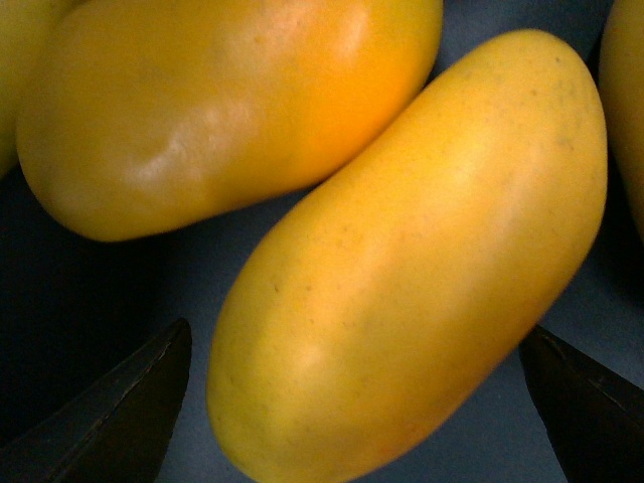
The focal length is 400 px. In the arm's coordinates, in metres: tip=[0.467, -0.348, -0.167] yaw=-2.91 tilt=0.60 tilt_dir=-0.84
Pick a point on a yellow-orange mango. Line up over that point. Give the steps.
Yellow-orange mango: pixel (414, 272)
Where the gripper would land: (353, 336)
Gap right in the image ≈ 0.017 m
Gap up in the image ≈ 0.019 m
Image right, in the arm's axes = (cos(yaw), sin(yaw)) = (cos(-2.91), sin(-2.91)) = (-0.973, -0.230)
Image up, in the arm's axes = (-sin(yaw), cos(yaw)) = (0.230, -0.973)
Move = gap right × image right + gap up × image up = 0.017 × (-0.973, -0.230) + 0.019 × (0.230, -0.973) = (-0.012, -0.022) m
New position = tip + move = (0.467, -0.348) + (-0.012, -0.022) = (0.455, -0.370) m
Distance to move = √((-0.012)² + (-0.022)²) = 0.025 m
Lined up before the move (within 0.02 m)? 0.025 ≥ 0.02, so no
